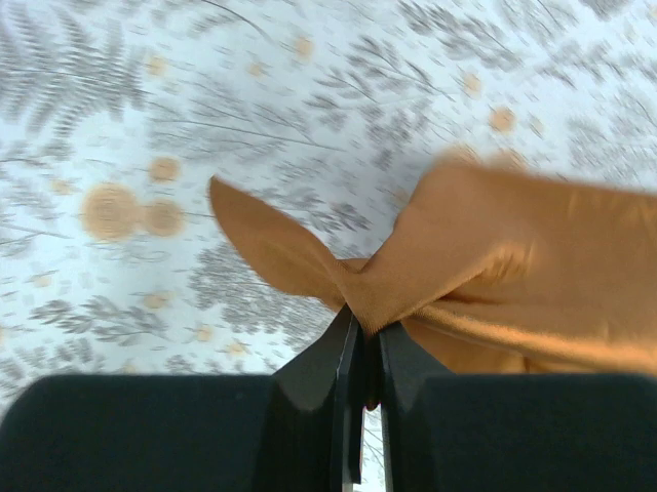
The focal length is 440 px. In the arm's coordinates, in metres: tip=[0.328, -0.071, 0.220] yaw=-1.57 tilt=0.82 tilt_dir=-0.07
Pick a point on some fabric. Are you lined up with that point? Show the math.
Fabric: pixel (586, 277)
Where the gripper would land, going straight down: (354, 259)
Offset right in the picture ~ 0.164 m
Offset up in the picture ~ -0.009 m
Picture right, in the arm's axes = (cos(yaw), sin(yaw)) = (cos(-1.57), sin(-1.57)) = (0.001, -1.000)
Picture up, in the arm's axes = (-sin(yaw), cos(yaw)) = (1.000, 0.001)
Move = offset right * picture right + offset up * picture up = 0.164 * (0.001, -1.000) + (-0.009) * (1.000, 0.001) = (-0.009, -0.164) m
Goal = tip + move = (0.328, -0.071) + (-0.009, -0.164) = (0.319, -0.235) m
Length of the move = sqrt((-0.009)**2 + (-0.164)**2) = 0.164 m
Lined up (within 0.02 m)? 0.164 >= 0.02, so no
